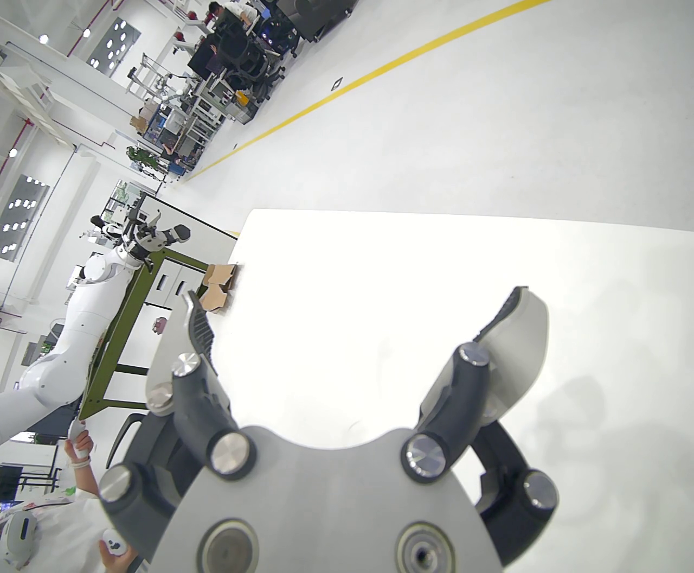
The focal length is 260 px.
range to the spot at <143, 27>	4.42 m
depth to the spot at <174, 157>	4.93 m
the spot at <559, 375> range from camera	0.20 m
measured depth of the spot at <414, 347>	0.30 m
the spot at <299, 46> distance from lens	3.92 m
the spot at <263, 121> depth from viewpoint	3.60 m
